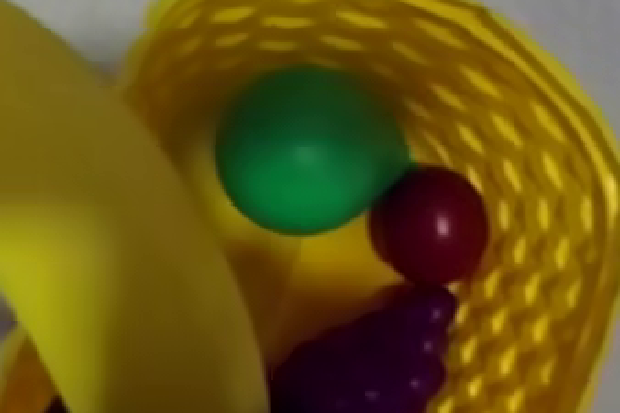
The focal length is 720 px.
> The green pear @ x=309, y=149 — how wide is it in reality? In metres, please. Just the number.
0.066
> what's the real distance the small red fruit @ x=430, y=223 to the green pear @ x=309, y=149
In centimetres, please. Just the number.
5.9
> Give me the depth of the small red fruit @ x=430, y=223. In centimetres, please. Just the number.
26.0
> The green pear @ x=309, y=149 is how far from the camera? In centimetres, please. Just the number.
23.9
